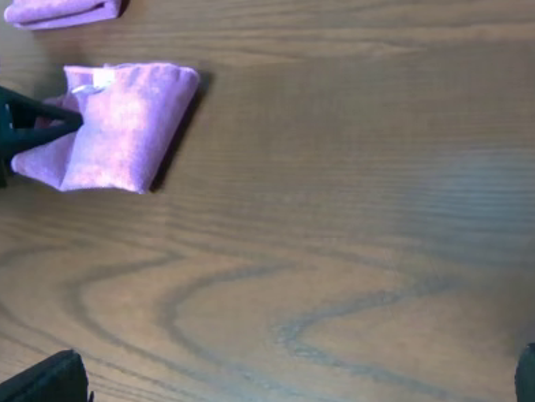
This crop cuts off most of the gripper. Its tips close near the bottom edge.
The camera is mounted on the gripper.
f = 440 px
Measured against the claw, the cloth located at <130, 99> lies left.
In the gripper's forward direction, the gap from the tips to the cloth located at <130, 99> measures 31.3cm.
